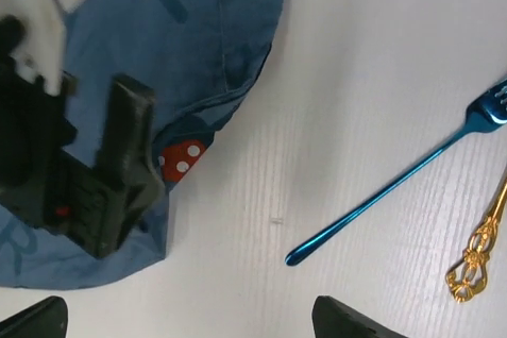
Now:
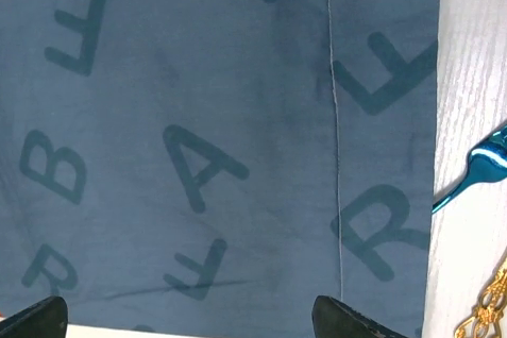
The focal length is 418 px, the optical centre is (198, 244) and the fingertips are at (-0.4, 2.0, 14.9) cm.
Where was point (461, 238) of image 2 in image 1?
[457, 183]
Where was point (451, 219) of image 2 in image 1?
[449, 164]
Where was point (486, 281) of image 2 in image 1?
[475, 224]
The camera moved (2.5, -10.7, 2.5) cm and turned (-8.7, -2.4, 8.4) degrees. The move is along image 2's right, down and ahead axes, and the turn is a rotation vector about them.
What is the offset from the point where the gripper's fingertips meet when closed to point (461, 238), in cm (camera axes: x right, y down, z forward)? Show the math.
Match in image 1: (457, 183)
Lens distortion: small
With the camera's turn undone = (457, 183) rotated by (8.7, 2.4, -8.4) degrees = (476, 72)
Disparity in y = 72 - 238 = -166 px
Pixels from centre = 72 - 244 = -172 px
Depth = (focal length * move down - pixels from centre * move ahead) / disparity = (418 * (-10.7) - (-172) * 2.5) / (-166) = (-4472.6 - (-430)) / (-166) = -4042.6 / (-166) = 24.4 cm
Right of the camera ≈ 15.6 cm
Down from the camera ≈ -0.4 cm
Offset = (right, down, depth) - fingertips = (15.6, -0.4, 24.4) - (-0.4, 2.0, 14.9) = (16.0, -2.4, 9.5) cm
Between the fingers? no
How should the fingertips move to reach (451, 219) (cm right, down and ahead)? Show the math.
Match in image 1: (449, 164)
Lens distortion: small
With the camera's turn undone = (449, 164) rotated by (8.7, 2.4, -8.4) degrees = (466, 52)
Disparity in y = 52 - 219 = -167 px
Pixels from centre = 52 - 244 = -192 px
Depth = (focal length * move down - pixels from centre * move ahead) / disparity = (418 * (-10.7) - (-192) * 2.5) / (-167) = (-4472.6 - (-480)) / (-167) = -3992.6 / (-167) = 23.9 cm
Right of the camera ≈ 14.7 cm
Down from the camera ≈ -1.5 cm
Offset = (right, down, depth) - fingertips = (14.7, -1.5, 23.9) - (-0.4, 2.0, 14.9) = (15.1, -3.5, 9.0) cm
Between the fingers? no
